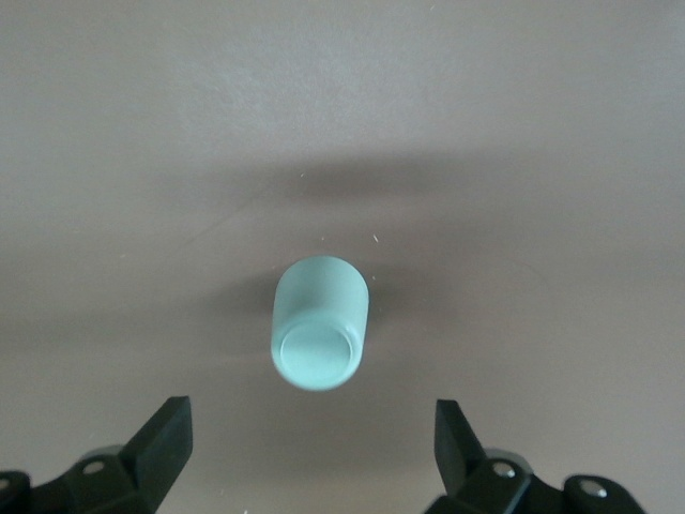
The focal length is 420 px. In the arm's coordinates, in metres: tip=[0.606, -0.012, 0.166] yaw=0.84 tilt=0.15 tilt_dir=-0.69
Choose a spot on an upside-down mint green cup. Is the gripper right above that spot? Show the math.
Upside-down mint green cup: at (319, 322)
Where the gripper would land: (324, 317)
Error right in the image ≈ -0.003 m
Error up in the image ≈ -0.003 m
Image right, in the arm's axes = (cos(yaw), sin(yaw)) = (cos(0.84), sin(0.84)) = (0.667, 0.745)
Image up, in the arm's axes = (-sin(yaw), cos(yaw)) = (-0.745, 0.667)
Move = error right * image right + error up * image up = -0.003 * (0.667, 0.745) + (-0.003) * (-0.745, 0.667) = (0.000, -0.004) m
Goal = tip + move = (0.606, -0.012) + (0.000, -0.004) = (0.606, -0.016) m
Length of the move = sqrt(0.000^2 + (-0.004)^2) = 0.004 m
Lined up (within 0.02 m)? 0.004 < 0.02, so yes
